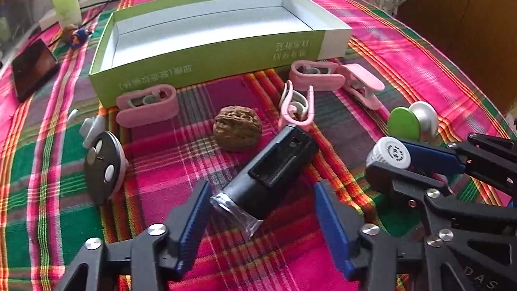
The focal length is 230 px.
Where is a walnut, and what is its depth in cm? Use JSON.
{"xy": [237, 124], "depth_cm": 13.0}
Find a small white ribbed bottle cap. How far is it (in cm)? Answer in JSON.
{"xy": [389, 149], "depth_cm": 12.9}
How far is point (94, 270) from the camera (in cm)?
4.7
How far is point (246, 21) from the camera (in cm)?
26.3
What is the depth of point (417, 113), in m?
0.146
